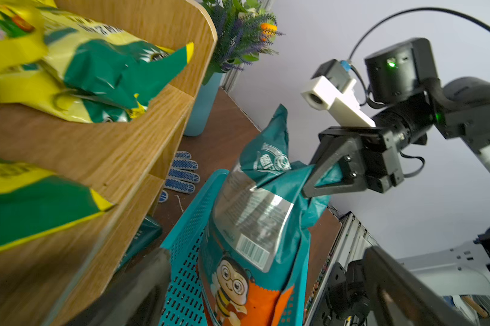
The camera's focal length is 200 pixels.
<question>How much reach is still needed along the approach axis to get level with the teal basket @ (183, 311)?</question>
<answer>11.7 centimeters</answer>
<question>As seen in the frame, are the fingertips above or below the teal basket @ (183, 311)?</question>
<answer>above</answer>
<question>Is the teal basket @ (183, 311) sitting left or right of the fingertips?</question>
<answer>left</answer>
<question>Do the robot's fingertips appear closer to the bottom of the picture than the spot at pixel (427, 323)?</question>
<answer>no</answer>
